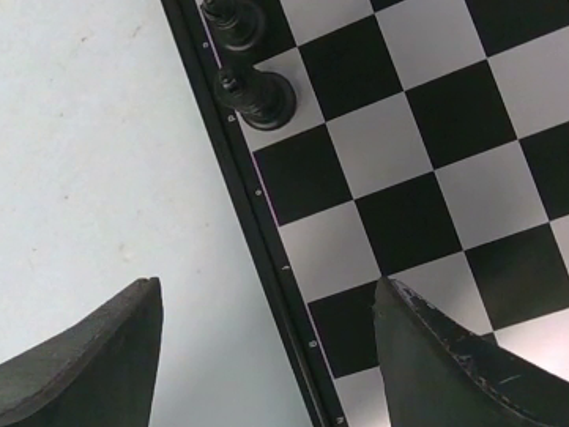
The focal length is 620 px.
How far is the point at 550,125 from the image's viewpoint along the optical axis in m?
0.25

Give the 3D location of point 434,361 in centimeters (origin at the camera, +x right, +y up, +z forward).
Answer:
(2.3, -2.3, 9.6)

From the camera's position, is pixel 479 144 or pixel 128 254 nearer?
pixel 479 144

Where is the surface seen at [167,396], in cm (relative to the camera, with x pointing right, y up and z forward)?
(-5.9, -9.2, 30.8)

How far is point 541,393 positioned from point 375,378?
19.3 centimetres

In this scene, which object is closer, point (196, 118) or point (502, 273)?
point (502, 273)

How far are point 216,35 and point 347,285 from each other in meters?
0.12

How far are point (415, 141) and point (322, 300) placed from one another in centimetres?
7.9

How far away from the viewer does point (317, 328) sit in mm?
271

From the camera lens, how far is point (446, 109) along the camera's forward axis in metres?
0.26

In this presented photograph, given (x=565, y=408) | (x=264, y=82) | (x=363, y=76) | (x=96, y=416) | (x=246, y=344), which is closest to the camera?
(x=565, y=408)

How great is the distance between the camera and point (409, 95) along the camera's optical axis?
26.0 cm

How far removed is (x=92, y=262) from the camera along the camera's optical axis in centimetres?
31.5

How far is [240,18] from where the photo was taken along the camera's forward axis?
0.825 ft

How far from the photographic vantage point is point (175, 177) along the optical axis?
0.997ft

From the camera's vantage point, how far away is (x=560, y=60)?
24.7 centimetres

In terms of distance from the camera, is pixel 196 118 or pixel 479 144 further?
pixel 196 118

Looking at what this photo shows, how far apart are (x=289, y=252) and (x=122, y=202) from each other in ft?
0.31

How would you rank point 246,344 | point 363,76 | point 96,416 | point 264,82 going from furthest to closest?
point 246,344 > point 363,76 > point 264,82 > point 96,416

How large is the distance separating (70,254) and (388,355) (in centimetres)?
22.8

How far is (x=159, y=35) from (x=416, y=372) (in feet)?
0.80

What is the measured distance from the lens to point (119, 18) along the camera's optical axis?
0.31 metres

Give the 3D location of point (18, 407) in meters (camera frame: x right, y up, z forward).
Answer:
(-0.032, -0.023, 0.073)
